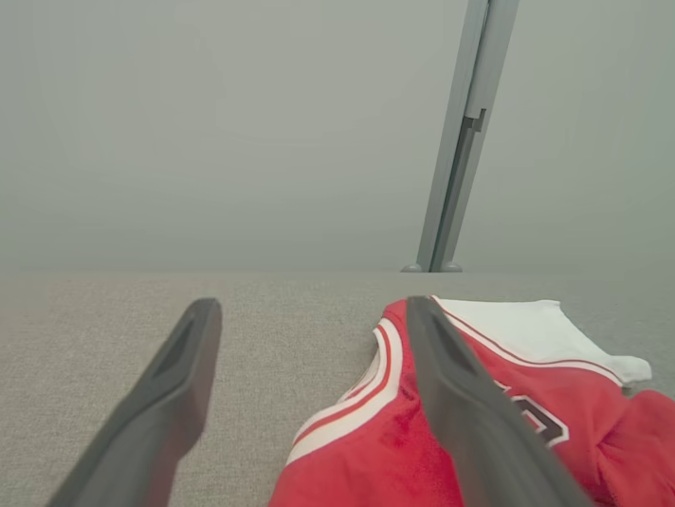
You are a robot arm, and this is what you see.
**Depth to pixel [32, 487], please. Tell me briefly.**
The camera is 21.9cm from pixel [32, 487].

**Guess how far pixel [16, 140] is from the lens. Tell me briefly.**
Depth: 58.9cm.

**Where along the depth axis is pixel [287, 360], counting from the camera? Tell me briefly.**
Somewhere near 32.2cm.

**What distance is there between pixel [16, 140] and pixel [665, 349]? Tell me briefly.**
They're about 75.0cm apart.

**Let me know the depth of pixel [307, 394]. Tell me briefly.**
Somewhere near 29.2cm.

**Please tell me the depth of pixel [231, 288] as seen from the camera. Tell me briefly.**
Maybe 41.9cm.

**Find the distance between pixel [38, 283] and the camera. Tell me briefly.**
Its depth is about 40.3cm.

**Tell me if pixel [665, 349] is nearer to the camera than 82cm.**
Yes

